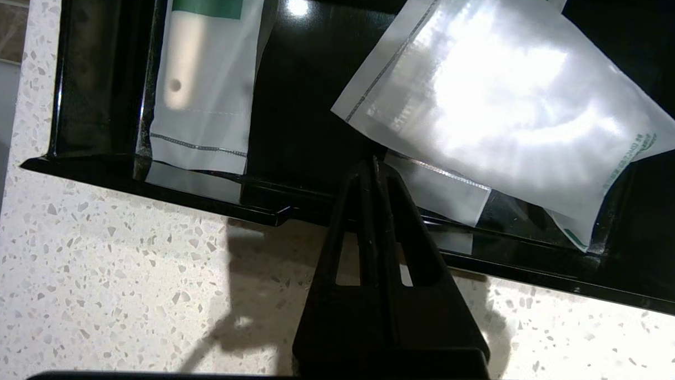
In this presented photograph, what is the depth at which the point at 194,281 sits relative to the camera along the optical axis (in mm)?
169

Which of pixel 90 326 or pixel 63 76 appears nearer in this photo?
pixel 63 76

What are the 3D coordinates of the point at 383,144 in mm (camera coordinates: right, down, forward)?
(17, -17, 137)

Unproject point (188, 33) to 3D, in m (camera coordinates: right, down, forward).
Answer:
(-0.059, -0.062, 0.145)

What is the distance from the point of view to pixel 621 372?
0.500 feet

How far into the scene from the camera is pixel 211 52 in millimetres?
148

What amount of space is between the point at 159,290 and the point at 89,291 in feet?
0.12

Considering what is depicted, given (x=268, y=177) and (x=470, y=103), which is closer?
(x=470, y=103)

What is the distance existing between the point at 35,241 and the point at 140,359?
0.08m

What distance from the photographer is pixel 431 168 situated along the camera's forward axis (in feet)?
0.47

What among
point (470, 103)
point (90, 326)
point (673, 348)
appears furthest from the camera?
point (90, 326)

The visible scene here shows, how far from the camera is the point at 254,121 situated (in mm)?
158

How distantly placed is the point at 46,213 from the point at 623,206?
254mm

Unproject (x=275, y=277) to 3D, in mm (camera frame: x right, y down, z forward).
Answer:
(-28, 40, 165)

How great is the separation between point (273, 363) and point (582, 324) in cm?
13.8

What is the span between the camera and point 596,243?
0.14 meters

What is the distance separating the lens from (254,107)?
0.16 m

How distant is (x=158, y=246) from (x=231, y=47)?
0.318ft

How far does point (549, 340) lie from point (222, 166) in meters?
0.16

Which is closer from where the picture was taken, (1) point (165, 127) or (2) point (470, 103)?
(2) point (470, 103)

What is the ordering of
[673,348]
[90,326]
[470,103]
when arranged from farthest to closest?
1. [90,326]
2. [673,348]
3. [470,103]

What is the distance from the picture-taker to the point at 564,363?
6.07 inches

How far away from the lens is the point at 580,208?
133 millimetres
